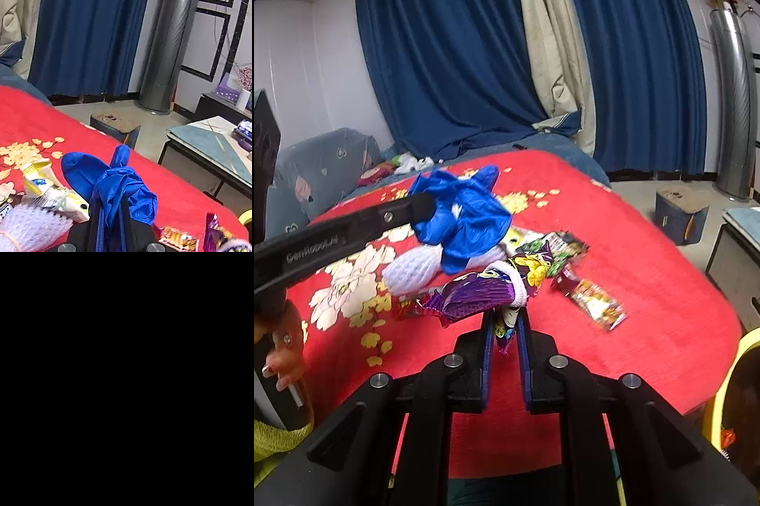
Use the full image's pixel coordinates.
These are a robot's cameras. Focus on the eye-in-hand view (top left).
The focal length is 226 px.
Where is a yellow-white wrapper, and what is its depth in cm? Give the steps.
Position in the image: (50, 191)
Endpoints: (24, 166), (68, 216)
Size in the image = √((68 - 24)² + (216 - 166)²) = 67 px
True size ≈ 7.3 cm
Depth = focal length · true size / size in the image = 226 · 7.3 / 67 = 24.6 cm
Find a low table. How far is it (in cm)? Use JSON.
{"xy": [218, 147], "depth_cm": 93.0}
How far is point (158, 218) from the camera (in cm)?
28.4
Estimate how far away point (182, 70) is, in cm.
240.9
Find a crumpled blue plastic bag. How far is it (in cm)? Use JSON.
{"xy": [108, 183], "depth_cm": 11.7}
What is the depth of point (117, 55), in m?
2.096
